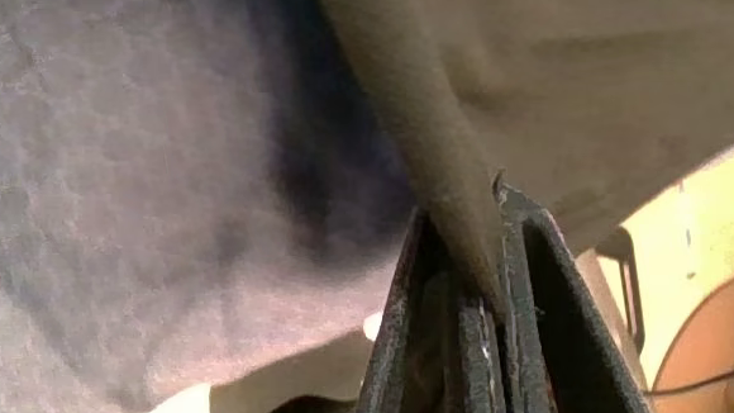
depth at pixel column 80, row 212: 14 cm
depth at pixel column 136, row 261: 15 cm
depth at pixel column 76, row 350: 15 cm
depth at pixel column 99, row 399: 17 cm
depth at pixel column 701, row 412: 116 cm
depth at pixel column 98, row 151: 14 cm
